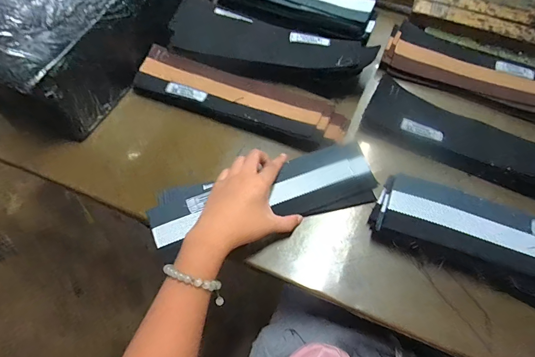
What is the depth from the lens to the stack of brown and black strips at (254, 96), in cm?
48.3
